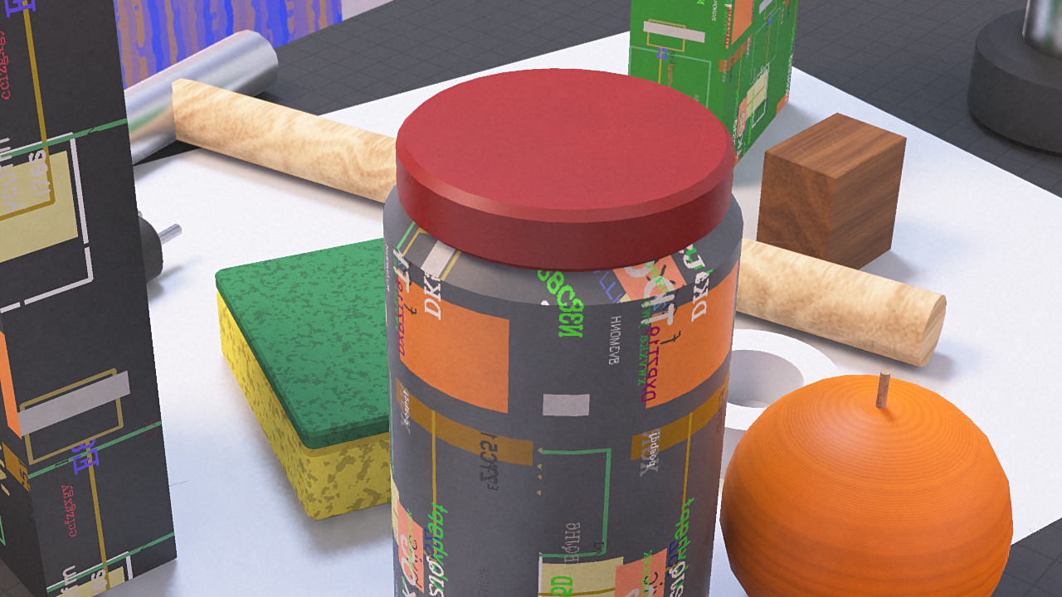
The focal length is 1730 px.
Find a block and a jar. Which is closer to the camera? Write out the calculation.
Block: at (832, 191), depth: about 58.8 cm
Jar: at (558, 337), depth: about 36.6 cm
Depths: 36.6 < 58.8
Answer: jar
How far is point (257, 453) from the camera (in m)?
0.522
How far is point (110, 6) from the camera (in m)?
0.394
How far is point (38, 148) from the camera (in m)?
0.397
